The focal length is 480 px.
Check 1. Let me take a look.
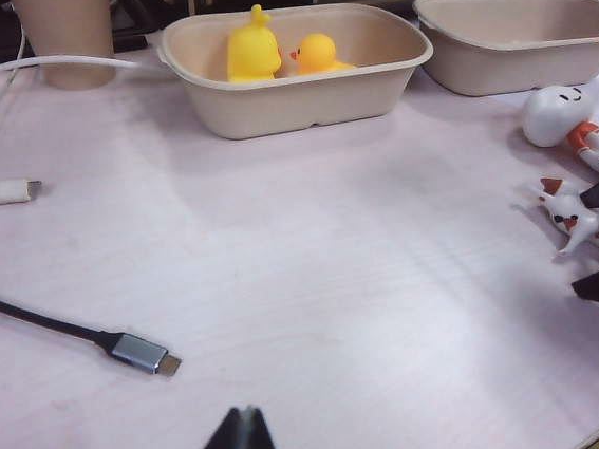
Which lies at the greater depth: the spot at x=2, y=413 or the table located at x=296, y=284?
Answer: The table located at x=296, y=284.
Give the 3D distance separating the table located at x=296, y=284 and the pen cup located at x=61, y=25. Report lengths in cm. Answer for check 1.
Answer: 24.5 cm.
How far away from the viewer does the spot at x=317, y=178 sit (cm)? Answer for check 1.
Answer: 30.3 cm.
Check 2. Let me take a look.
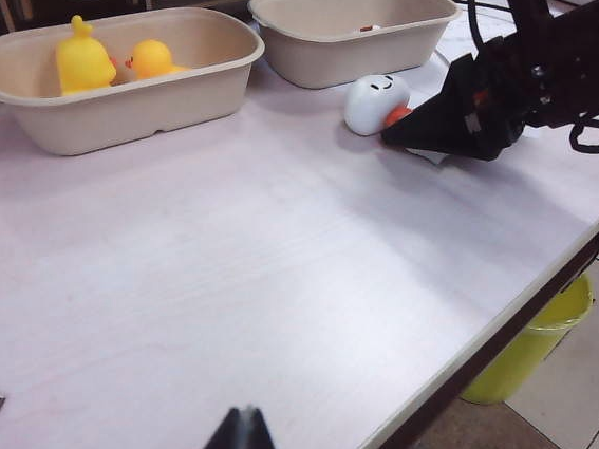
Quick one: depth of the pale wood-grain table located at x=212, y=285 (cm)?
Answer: 24.2 cm.
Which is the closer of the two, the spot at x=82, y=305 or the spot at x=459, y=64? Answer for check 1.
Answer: The spot at x=82, y=305.
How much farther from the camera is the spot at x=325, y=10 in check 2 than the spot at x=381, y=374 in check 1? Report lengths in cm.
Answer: 25.2 cm.
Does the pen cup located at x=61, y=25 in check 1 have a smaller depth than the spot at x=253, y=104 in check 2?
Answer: Yes.
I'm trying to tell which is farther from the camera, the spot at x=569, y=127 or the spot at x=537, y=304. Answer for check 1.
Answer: The spot at x=569, y=127.
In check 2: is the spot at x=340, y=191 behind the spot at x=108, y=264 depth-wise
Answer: Yes.
